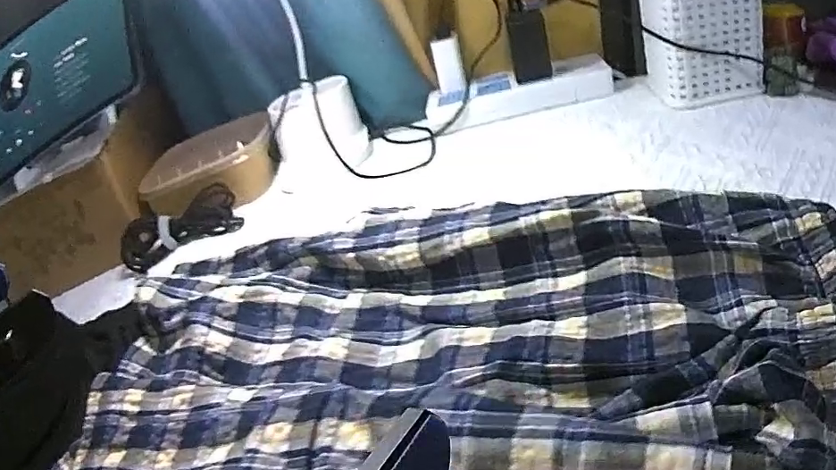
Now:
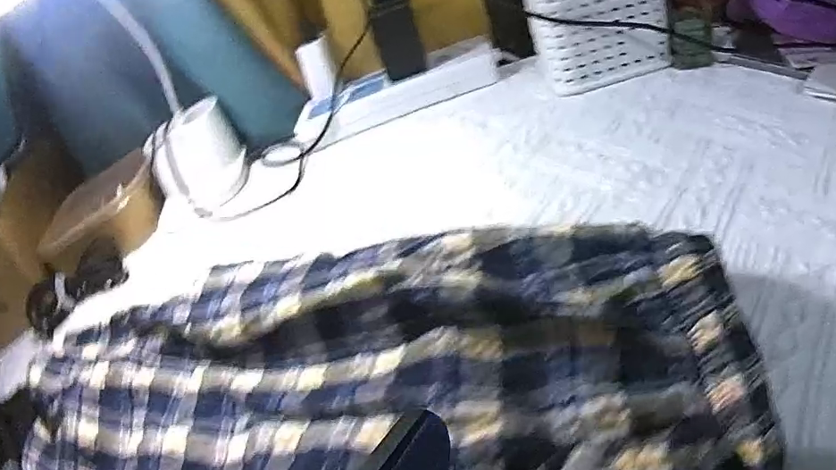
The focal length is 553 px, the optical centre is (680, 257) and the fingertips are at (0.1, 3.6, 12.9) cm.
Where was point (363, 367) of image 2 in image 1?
[546, 285]
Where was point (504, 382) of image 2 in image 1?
[680, 294]
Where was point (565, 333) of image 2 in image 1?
[725, 263]
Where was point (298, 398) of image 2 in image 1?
[485, 308]
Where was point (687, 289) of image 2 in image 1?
[815, 234]
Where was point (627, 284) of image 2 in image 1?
[771, 229]
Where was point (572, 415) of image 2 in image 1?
[737, 314]
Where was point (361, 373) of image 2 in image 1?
[546, 289]
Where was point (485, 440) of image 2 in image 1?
[673, 327]
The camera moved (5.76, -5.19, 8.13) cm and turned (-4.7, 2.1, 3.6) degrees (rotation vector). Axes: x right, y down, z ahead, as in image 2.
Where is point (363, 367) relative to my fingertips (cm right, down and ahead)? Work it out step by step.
Same point in image 1: (546, 285)
Lens distortion: too large to triangulate
Estimated depth ≈ 20.7 cm
Right of the camera ≈ -13.7 cm
Down from the camera ≈ 4.8 cm
From the fingertips = (right, down, depth) - fingertips = (-13.7, 4.8, 20.7) - (0.1, 3.6, 12.9) = (-13.8, 1.2, 7.8) cm
Between the fingers? no
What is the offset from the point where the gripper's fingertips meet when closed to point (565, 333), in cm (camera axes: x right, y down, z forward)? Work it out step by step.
Same point in image 1: (725, 263)
Lens distortion: small
With the camera's turn undone = (725, 263) rotated by (4.7, -2.1, -3.6) degrees = (704, 215)
Shift in x = 704 - 565 = 139 px
Pixels from centre = 704 - 680 = 24 px
Depth = (focal length * move right - pixels from centre * move ahead) / shift = (553 * 5.76 - 24 * 8.13) / 139 = (3185.28 - 195.12) / 139 = 2990.16 / 139 = 21.5 cm
Right of the camera ≈ -4.6 cm
Down from the camera ≈ 3.1 cm
From the fingertips = (right, down, depth) - fingertips = (-4.6, 3.1, 21.5) - (0.1, 3.6, 12.9) = (-4.7, -0.5, 8.6) cm
Between the fingers? no
